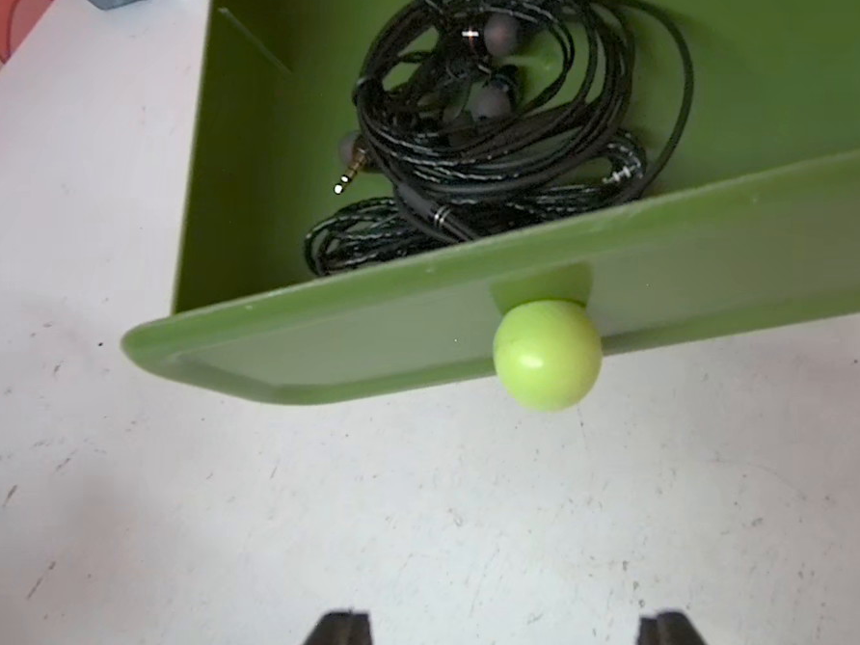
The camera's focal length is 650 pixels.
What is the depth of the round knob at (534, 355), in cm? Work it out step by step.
Physical size ~ 2.3 cm
Endpoints: (494, 355), (601, 355)
Size in the image = 601 - 494 = 107 px
Distance from the camera = focal length * physical size / size in the image = 650 * 2.3 / 107 = 14.0 cm
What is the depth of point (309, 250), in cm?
20.1
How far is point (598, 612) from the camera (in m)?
0.208
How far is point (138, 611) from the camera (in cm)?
27.2
